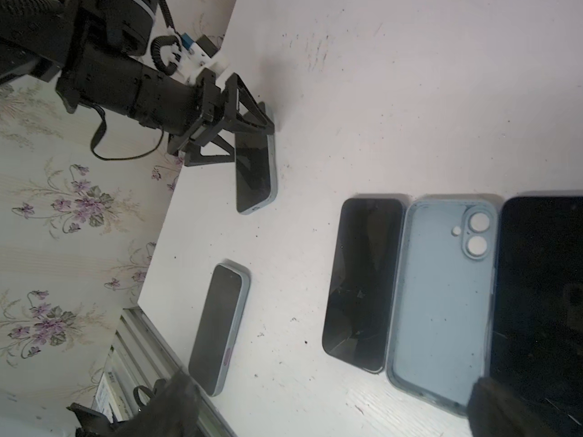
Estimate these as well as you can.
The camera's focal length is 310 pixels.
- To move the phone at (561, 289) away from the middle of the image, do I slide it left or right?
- right
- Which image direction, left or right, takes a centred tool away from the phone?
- left
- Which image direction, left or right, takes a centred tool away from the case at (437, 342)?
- left
